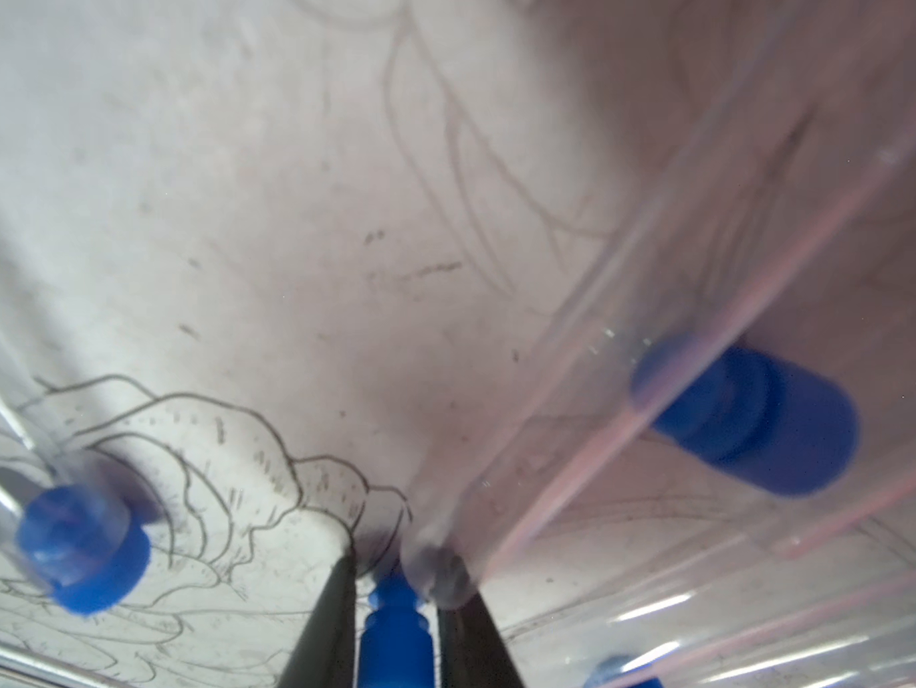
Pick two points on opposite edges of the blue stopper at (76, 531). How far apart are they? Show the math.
Physical size: about 2.2 cm
Opposite edges: (48, 490), (121, 598)
Size in the image = sqrt((121 - 48)^2 + (598 - 490)^2) = 130 px
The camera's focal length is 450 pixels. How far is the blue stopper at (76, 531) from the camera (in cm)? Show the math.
Distance from the camera = focal length * physical size / size in the image = 450 * 2.2 / 130 = 7.6 cm
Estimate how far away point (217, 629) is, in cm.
11.9
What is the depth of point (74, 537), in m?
0.07
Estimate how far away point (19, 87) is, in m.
0.04
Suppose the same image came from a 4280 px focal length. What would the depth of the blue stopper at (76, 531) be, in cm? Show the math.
Distance from the camera = focal length * physical size / size in the image = 4280 * 2.2 / 130 = 72.4 cm
